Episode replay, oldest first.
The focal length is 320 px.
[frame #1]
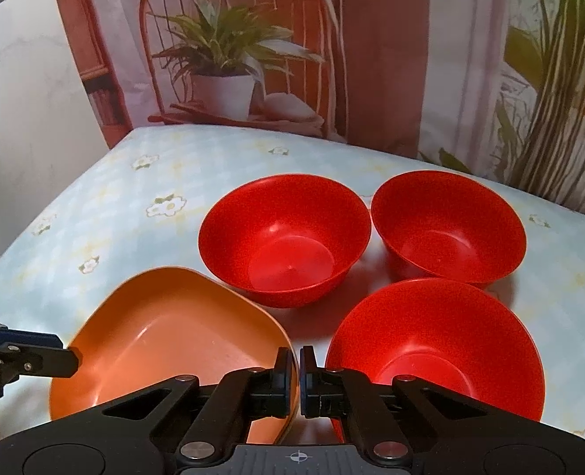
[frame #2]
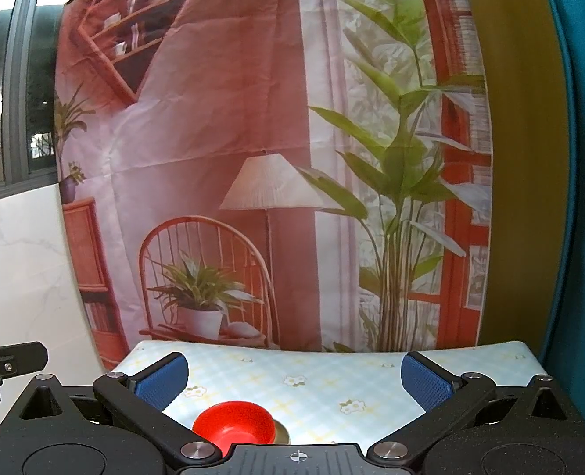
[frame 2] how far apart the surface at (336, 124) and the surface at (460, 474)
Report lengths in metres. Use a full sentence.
In the real scene, the surface at (336, 124) and the surface at (460, 474) are separated by 0.682 m, point to point.

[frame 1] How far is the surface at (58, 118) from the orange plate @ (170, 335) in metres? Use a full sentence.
The distance of the surface at (58, 118) from the orange plate @ (170, 335) is about 0.981 m.

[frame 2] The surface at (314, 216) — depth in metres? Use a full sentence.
The surface at (314, 216) appears at a camera distance of 0.716 m.

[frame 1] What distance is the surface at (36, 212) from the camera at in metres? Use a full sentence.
From the lens, the surface at (36, 212) is about 0.854 m away.

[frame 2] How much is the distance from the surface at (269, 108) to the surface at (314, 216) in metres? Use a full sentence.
The surface at (269, 108) and the surface at (314, 216) sit about 0.262 m from each other.

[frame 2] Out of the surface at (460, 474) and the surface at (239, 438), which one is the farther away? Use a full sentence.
Given the surface at (460, 474) and the surface at (239, 438), the farther one from the lens is the surface at (239, 438).

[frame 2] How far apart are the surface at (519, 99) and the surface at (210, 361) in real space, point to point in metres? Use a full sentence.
Between the surface at (519, 99) and the surface at (210, 361), the distance is 0.938 m.

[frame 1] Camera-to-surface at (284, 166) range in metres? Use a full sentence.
The range from the camera to the surface at (284, 166) is 0.368 m.

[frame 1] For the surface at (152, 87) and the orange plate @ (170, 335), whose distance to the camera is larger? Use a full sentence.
For the surface at (152, 87) versus the orange plate @ (170, 335), the deeper object is the surface at (152, 87).

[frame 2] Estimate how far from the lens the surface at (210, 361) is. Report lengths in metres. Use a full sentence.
Measured from the camera, the surface at (210, 361) is 0.697 m away.

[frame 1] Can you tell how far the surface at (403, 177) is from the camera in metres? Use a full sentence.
The range from the camera to the surface at (403, 177) is 0.249 m.

